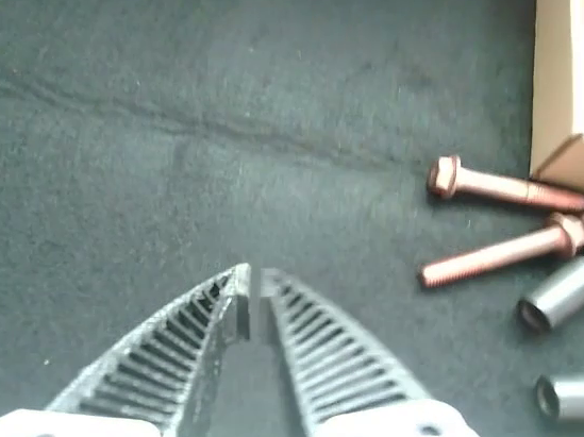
1. How far does the camera sit from the box at x=555, y=72, in cm?
~22.9 cm
2. How far does the camera sit from the spot at pixel x=24, y=133, in cm?
~23.0 cm
3. How far does the camera sit from the spot at pixel x=495, y=245, in cm?
~22.3 cm
4. How far does the camera sit from the spot at pixel x=441, y=256, in cm?
~21.9 cm
